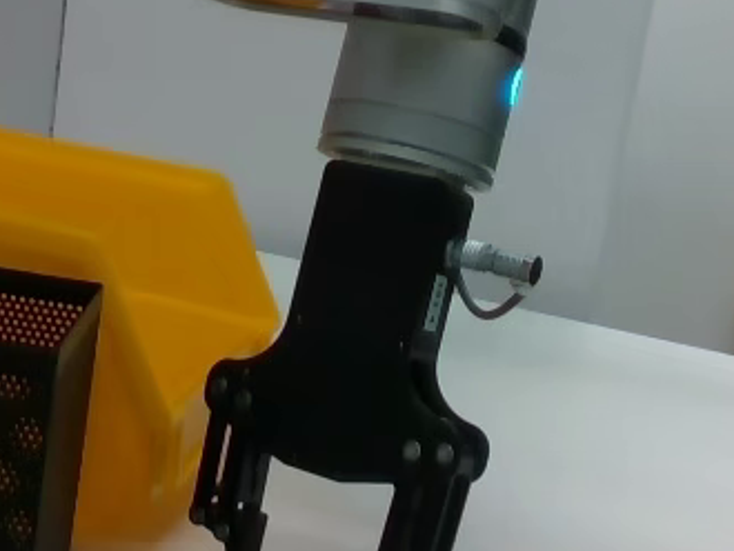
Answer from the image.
Can you tell how far point (686, 25) is from the camera in metres?
2.815
Could you estimate how far point (181, 501) is from the camera in metres?
0.550
Camera-to-point (45, 376) range in metres?
0.382
Point (541, 132): less than 2 m from camera? Answer yes or no.
yes
is point (690, 183) behind point (118, 216) depth-wise
Answer yes or no.
yes
distance point (181, 501) and point (690, 183)
Answer in metres.
2.479
Less than 0.22 m from the camera: is that where point (179, 432) is? Answer yes or no.
no
